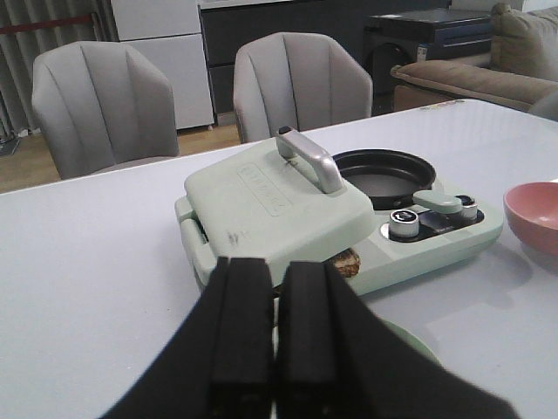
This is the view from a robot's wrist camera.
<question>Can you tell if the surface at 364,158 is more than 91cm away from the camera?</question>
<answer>nope</answer>
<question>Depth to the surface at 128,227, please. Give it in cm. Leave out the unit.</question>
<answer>67.8</answer>
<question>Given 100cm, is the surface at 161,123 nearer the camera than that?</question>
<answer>nope</answer>
